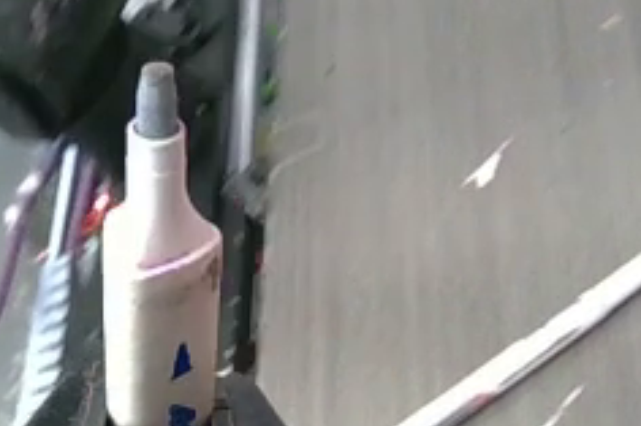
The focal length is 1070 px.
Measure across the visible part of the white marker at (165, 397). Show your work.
Physical span ≈ 1.2 cm
Edges: (110, 397), (213, 397)
Span in the image = 213 − 110 = 103 px
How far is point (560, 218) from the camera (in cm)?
36.3
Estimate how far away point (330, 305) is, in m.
0.41
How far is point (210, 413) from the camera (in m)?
0.12
